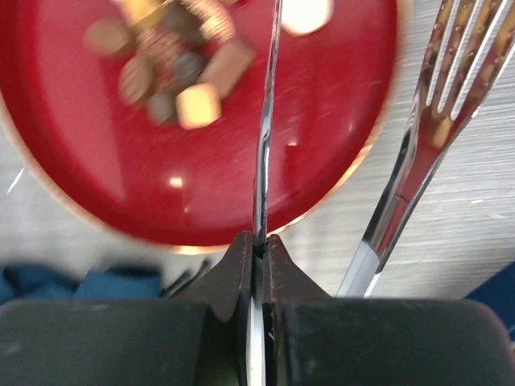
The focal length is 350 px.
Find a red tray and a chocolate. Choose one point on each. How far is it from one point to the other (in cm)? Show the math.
Red tray: at (148, 178), depth ≈ 28.4 cm
Chocolate: at (231, 60), depth ≈ 23.7 cm
Gap across the image ≈ 10.6 cm
Depth gap = 28.4 - 23.7 = 4.7 cm
Distance = √(gap across the image² + depth gap²) = √(10.6² + 4.7²) = 11.6 cm
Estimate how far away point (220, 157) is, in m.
0.270
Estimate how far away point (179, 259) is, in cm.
29.6
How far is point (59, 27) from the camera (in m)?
0.272
